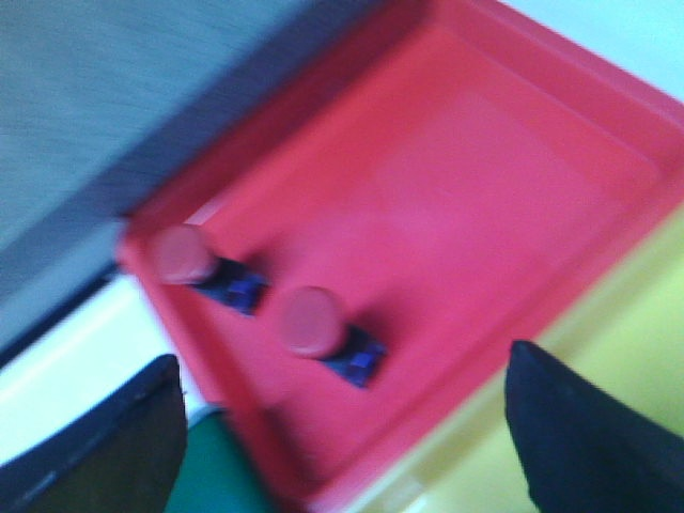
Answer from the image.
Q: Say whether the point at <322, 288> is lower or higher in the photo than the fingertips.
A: The point at <322, 288> is higher in the photo.
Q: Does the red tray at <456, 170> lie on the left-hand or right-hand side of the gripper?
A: My answer: right.
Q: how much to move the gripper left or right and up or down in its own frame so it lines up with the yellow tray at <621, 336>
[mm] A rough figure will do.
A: Go 150 mm to the right and 78 mm down.
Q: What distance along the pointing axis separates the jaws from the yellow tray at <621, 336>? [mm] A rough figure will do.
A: Close to 157 mm.
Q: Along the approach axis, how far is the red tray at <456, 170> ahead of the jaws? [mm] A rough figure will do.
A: 261 mm forward.
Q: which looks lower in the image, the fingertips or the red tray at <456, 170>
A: In the image, the fingertips appear lower than the red tray at <456, 170>.
